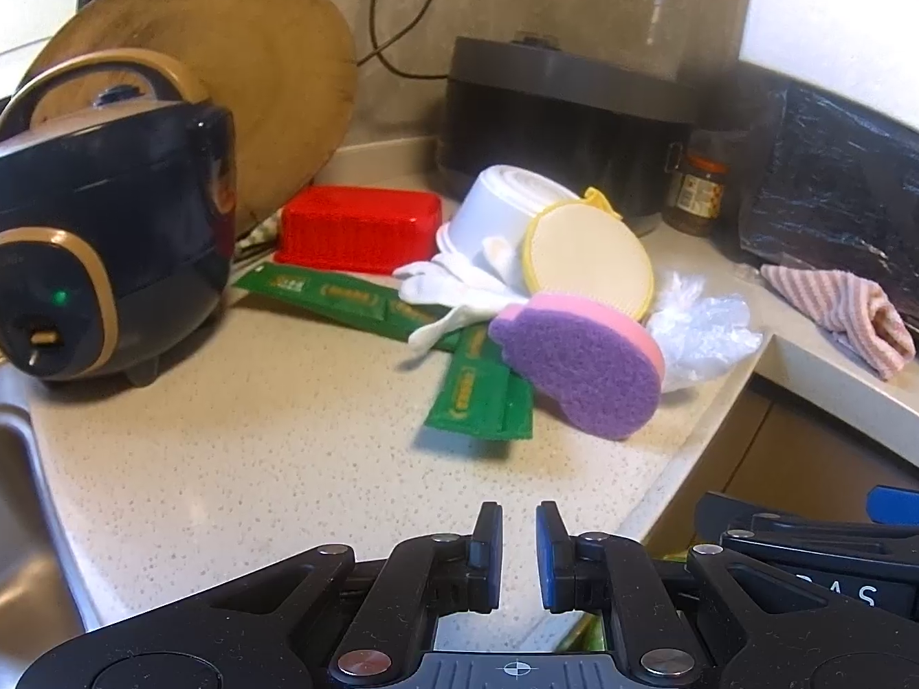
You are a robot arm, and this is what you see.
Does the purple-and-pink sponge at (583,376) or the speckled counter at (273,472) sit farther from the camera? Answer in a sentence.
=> Depth comparison of the purple-and-pink sponge at (583,376) and the speckled counter at (273,472): the farther is the purple-and-pink sponge.
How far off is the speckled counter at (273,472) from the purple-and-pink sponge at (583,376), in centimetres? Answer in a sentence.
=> As the crow flies, the purple-and-pink sponge at (583,376) to the speckled counter at (273,472) is 18.6 centimetres.
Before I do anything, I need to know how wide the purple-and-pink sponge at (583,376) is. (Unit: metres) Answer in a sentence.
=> The purple-and-pink sponge at (583,376) measures 0.069 metres across.
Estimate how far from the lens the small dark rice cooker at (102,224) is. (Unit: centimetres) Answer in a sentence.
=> In this image, the depth of the small dark rice cooker at (102,224) is roughly 20.3 centimetres.
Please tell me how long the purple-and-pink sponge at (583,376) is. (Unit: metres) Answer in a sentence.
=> End to end, the purple-and-pink sponge at (583,376) spans about 0.101 metres.
